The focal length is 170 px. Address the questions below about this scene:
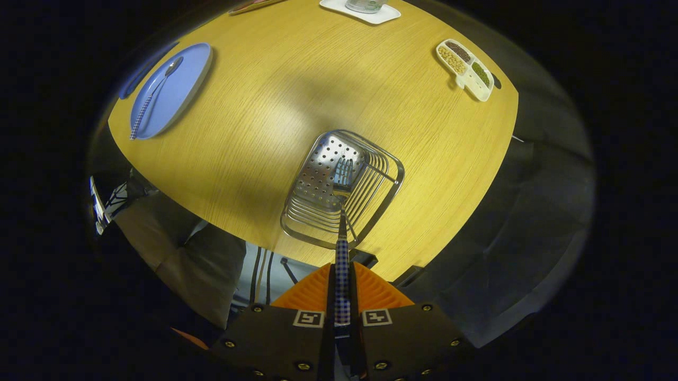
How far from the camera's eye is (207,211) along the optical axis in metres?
0.198

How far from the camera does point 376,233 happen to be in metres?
0.264

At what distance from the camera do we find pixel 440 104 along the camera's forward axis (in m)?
0.196

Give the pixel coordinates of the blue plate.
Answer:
(185, 90)

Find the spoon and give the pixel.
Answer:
[142,111]

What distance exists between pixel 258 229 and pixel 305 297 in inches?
6.85

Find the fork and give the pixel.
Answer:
[343, 174]

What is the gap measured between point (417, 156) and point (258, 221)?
0.251 m

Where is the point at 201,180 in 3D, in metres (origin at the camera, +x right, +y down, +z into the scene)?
(-0.206, -0.021, 0.179)

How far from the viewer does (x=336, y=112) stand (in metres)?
0.184

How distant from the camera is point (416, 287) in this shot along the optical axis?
1.098 feet

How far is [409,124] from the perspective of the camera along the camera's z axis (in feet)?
0.669

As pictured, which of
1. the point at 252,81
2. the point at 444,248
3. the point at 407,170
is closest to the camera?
the point at 252,81

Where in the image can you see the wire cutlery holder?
(370,211)

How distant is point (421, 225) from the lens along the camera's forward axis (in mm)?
277

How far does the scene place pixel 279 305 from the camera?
0.074 meters

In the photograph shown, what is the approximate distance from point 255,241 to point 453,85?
446 mm

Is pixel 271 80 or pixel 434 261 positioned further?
pixel 434 261

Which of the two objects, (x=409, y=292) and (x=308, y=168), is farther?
(x=409, y=292)

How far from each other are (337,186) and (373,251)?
0.501 feet

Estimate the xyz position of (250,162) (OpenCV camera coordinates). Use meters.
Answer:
(-0.117, -0.044, 0.189)
